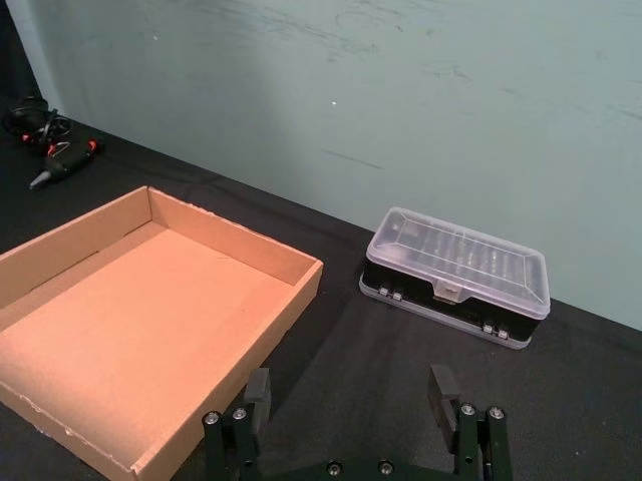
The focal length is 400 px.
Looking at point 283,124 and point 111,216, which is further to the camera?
point 283,124

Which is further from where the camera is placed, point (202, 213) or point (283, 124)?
point (283, 124)

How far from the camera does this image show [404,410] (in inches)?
11.03

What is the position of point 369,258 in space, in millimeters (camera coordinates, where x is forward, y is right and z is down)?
(346, 43, 15)

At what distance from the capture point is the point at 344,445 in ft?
0.833

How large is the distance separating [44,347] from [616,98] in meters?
0.667

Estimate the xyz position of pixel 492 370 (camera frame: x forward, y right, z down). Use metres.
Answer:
(0.320, 0.140, 0.105)

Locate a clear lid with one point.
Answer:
[455,275]

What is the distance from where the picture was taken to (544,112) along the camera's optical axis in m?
0.544

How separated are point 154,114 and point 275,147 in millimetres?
312

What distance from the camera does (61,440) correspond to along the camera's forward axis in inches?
8.65

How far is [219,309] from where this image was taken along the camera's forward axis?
32.8 centimetres

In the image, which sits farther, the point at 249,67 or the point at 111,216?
the point at 249,67

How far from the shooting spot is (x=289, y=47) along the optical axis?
661 millimetres

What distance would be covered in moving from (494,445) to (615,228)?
59.9cm

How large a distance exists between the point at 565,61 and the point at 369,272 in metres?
0.405

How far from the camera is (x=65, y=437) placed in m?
0.209

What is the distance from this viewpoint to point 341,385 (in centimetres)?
28.9
